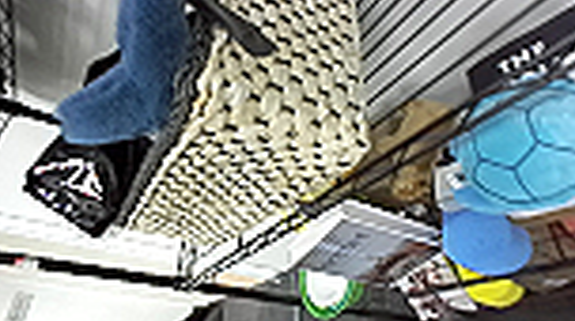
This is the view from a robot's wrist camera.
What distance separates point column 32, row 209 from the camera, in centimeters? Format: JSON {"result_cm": 121.7}
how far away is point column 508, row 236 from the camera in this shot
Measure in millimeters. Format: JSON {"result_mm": 534}
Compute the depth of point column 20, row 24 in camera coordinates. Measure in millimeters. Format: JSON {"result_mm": 600}
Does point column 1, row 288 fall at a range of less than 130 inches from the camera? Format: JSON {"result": true}
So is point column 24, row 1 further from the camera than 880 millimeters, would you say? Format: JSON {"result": false}
